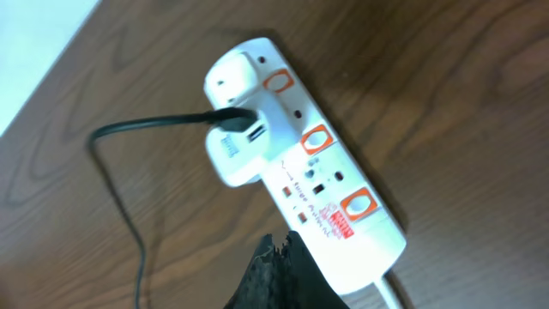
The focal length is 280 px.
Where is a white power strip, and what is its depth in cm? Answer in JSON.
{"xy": [256, 154], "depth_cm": 18.2}
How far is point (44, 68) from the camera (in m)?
0.396
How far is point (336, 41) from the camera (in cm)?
21.7
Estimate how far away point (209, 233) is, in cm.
26.9
